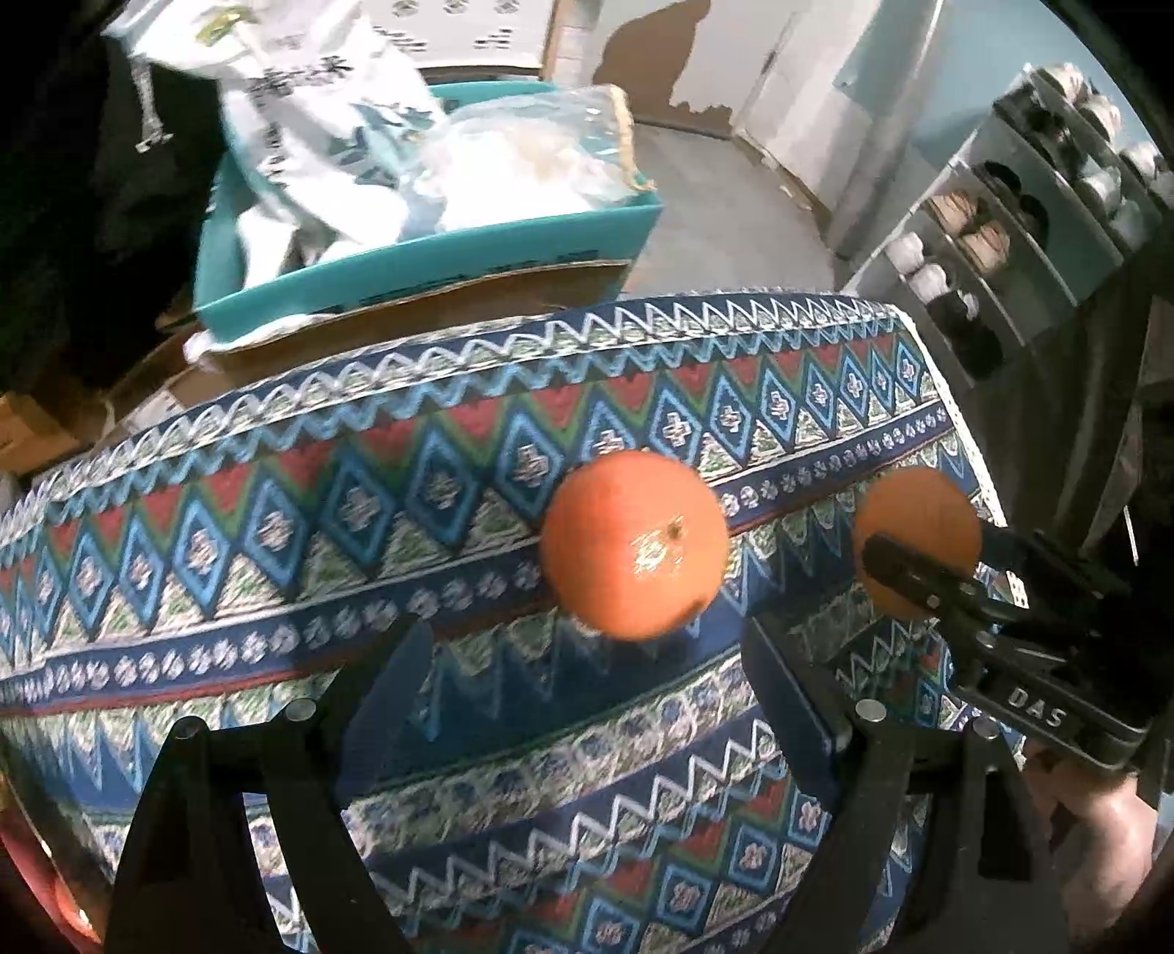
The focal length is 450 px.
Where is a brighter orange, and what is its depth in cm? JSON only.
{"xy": [635, 544], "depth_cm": 13.2}
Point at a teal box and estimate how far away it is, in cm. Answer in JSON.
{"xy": [441, 257], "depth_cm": 25.2}
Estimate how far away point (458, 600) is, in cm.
16.3
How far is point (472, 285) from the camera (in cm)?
28.4
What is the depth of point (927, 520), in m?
0.133
